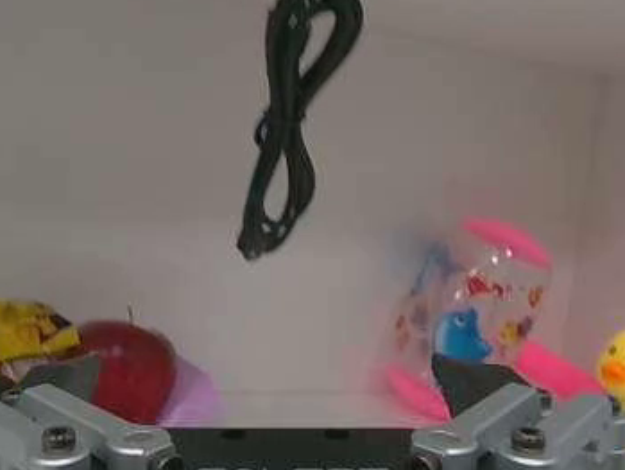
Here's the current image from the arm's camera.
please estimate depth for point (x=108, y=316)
roughly 53.4 centimeters
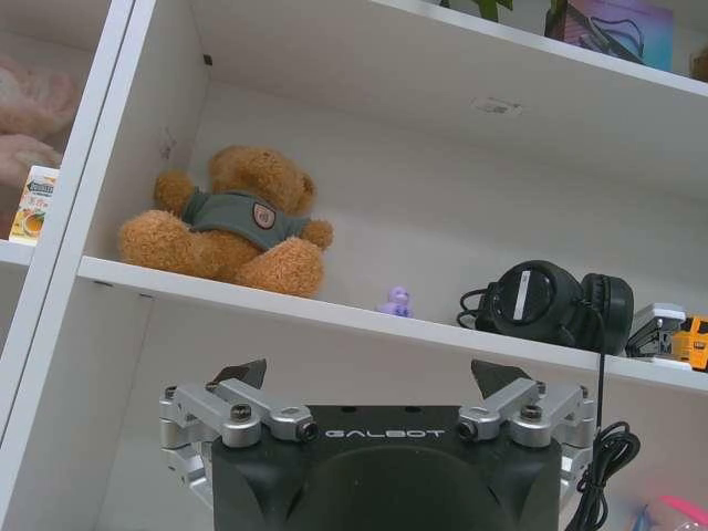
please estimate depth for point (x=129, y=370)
roughly 56.1 centimeters
